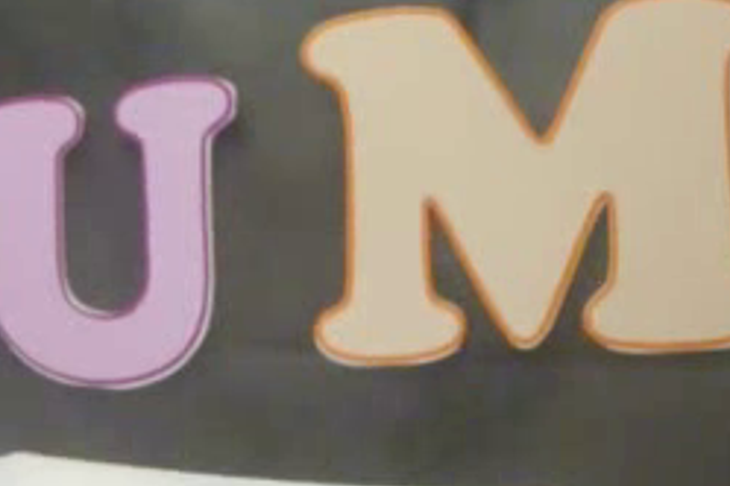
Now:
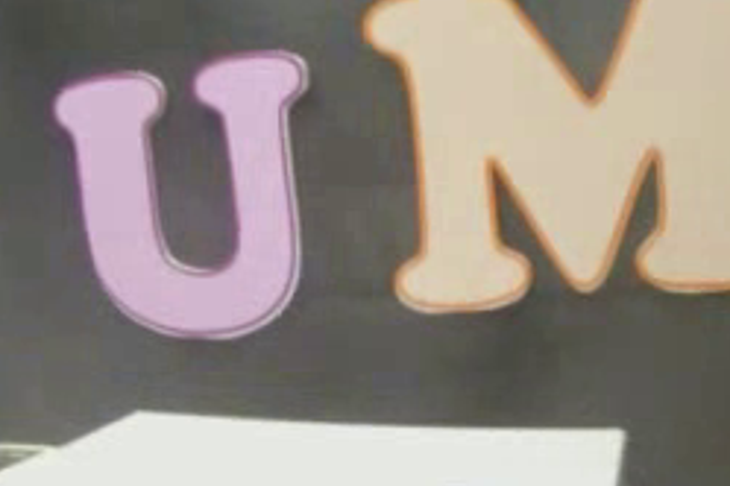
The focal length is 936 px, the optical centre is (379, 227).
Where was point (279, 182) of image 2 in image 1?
[198, 218]
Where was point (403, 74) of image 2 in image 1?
[340, 104]
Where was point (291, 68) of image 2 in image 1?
[221, 95]
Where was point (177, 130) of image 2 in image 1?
[93, 158]
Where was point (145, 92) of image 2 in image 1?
[63, 116]
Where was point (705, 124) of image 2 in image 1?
[662, 168]
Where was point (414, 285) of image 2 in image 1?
[337, 335]
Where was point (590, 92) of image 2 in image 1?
[541, 130]
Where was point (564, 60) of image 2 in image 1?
[514, 95]
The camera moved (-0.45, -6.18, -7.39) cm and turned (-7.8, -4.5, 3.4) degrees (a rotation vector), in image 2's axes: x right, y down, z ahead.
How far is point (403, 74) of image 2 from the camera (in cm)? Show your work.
In image 1: (340, 104)
Lens distortion: too large to triangulate
Estimated depth ≈ 81.2 cm
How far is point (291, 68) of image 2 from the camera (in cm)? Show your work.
In image 1: (221, 95)
Lens distortion: too large to triangulate
Estimated depth ≈ 84.7 cm
